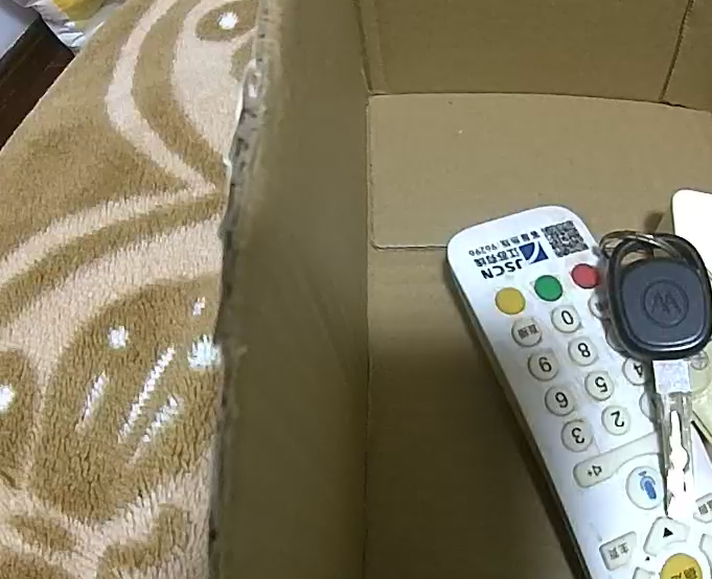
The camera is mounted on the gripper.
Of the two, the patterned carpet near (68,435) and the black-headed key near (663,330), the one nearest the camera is the black-headed key.
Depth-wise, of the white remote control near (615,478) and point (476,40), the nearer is the white remote control near (615,478).
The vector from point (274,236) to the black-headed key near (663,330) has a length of 10 cm.
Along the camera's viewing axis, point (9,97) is 101 cm out.
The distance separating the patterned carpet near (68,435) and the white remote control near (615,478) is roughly 17 cm.
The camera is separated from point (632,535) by 13 cm.
